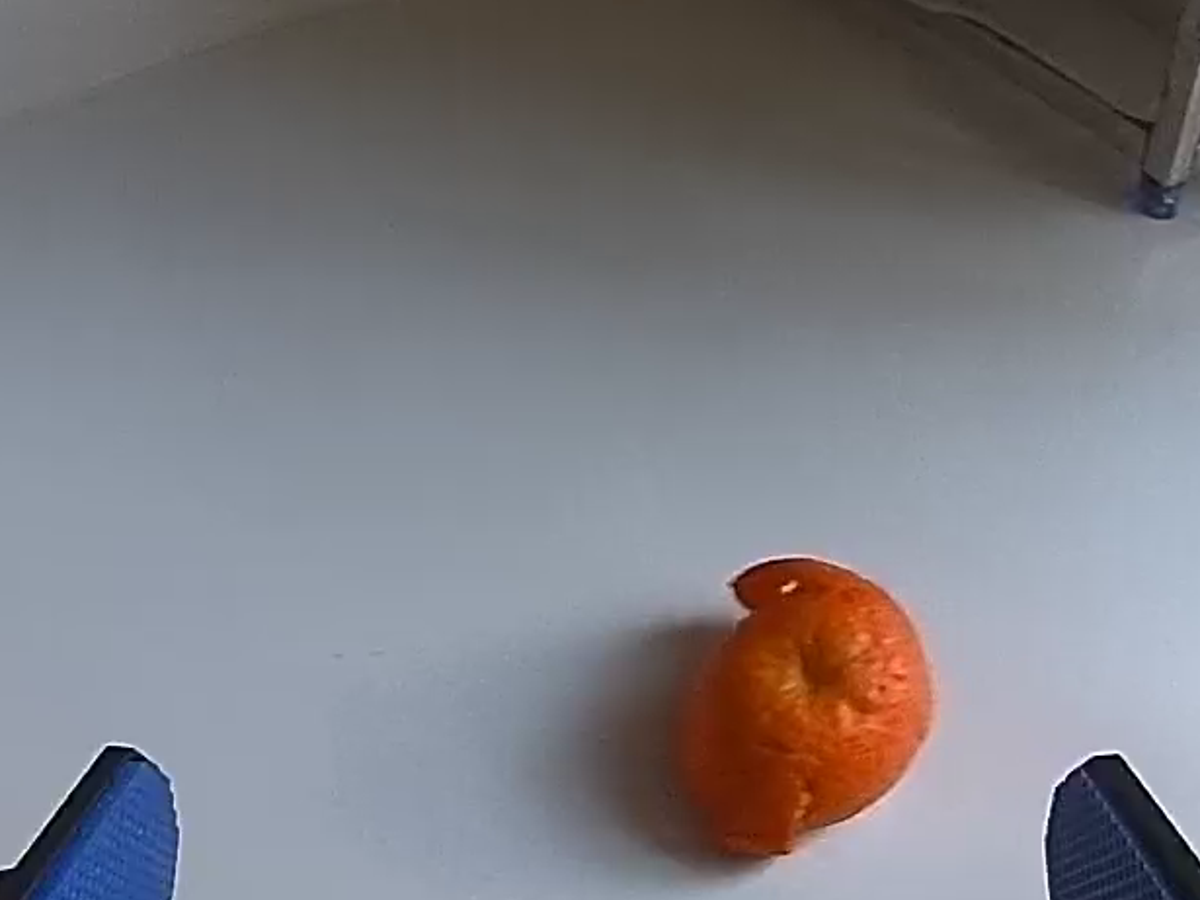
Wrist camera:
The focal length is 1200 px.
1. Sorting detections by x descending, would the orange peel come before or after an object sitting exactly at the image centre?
before
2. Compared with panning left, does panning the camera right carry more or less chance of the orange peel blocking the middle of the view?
more
